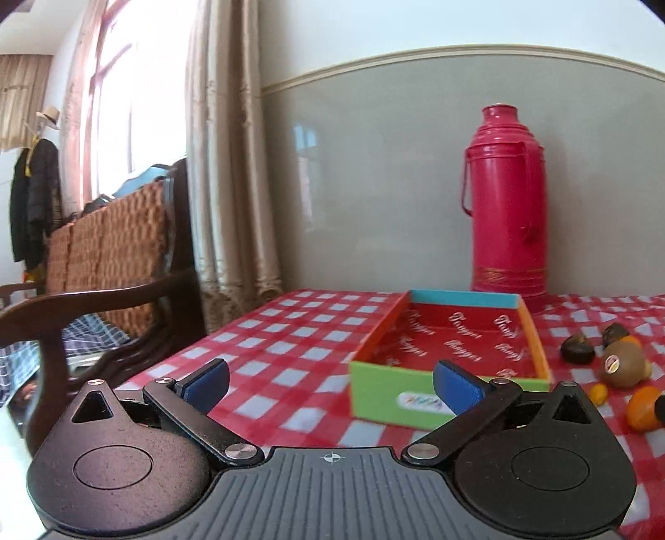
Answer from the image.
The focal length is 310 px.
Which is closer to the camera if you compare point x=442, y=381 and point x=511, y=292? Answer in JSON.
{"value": "point x=442, y=381"}
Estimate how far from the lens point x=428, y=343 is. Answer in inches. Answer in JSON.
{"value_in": 15.2}
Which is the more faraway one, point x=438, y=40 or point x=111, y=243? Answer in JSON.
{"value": "point x=111, y=243"}
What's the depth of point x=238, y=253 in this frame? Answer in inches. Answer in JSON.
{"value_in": 27.4}
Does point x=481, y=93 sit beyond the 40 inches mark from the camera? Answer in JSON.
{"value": false}
